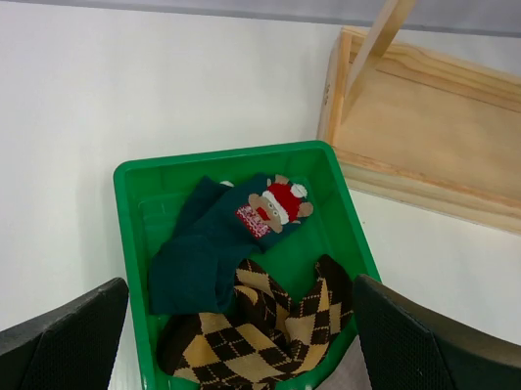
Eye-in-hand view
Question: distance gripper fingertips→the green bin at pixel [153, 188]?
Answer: About 30.8 cm from the green bin at pixel [153, 188].

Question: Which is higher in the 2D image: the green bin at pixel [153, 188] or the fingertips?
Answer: The green bin at pixel [153, 188] is higher in the 2D image.

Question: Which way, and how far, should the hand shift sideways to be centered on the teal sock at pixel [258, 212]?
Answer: Estimate: 2.2 cm right.

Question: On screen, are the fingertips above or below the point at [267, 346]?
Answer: The fingertips appear above the point at [267, 346] in the frame.

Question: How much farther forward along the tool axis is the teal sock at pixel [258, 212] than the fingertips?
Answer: 21.8 cm.

